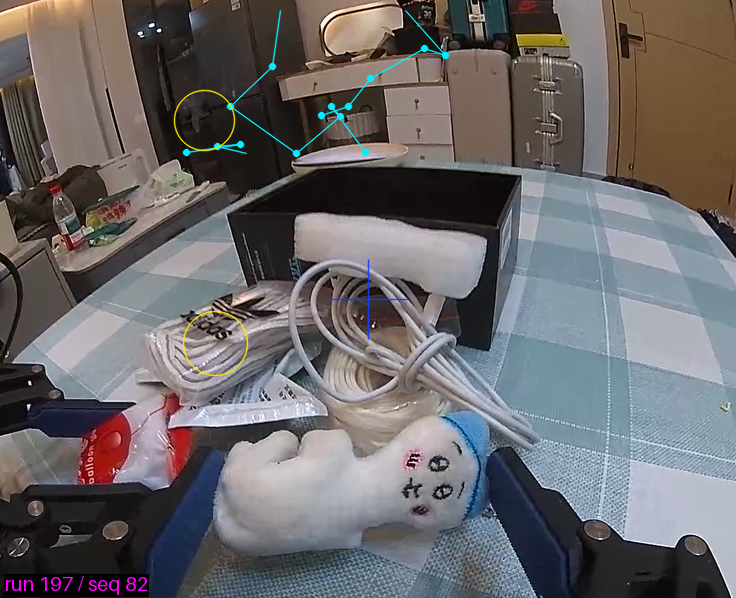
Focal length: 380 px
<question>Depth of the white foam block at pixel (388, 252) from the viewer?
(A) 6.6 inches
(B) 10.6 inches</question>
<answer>(A)</answer>
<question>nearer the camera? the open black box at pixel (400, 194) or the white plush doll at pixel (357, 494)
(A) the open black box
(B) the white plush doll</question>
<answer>(B)</answer>
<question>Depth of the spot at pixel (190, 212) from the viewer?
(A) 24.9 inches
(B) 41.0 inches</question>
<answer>(B)</answer>
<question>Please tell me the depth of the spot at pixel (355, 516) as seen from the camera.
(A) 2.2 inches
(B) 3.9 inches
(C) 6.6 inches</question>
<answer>(B)</answer>
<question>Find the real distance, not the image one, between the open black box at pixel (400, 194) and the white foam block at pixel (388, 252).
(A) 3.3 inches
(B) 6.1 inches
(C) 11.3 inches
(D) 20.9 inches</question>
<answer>(B)</answer>
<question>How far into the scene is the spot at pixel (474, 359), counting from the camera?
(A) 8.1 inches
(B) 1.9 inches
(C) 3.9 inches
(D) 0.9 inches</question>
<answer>(A)</answer>
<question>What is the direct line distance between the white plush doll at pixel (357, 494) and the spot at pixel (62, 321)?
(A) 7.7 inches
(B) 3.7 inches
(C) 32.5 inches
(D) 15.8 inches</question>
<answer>(D)</answer>
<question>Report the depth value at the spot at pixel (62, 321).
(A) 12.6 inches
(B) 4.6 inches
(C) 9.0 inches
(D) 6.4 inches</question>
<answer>(A)</answer>
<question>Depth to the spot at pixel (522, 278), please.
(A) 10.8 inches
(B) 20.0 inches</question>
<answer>(A)</answer>
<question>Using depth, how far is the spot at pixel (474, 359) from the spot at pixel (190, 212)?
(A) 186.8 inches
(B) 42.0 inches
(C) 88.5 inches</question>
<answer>(B)</answer>
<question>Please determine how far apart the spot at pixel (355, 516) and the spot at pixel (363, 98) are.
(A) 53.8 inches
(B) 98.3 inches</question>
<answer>(B)</answer>
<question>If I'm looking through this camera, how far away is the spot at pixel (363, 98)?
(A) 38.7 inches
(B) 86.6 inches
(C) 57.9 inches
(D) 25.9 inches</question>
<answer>(B)</answer>
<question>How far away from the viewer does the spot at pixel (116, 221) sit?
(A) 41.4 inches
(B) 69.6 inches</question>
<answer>(A)</answer>
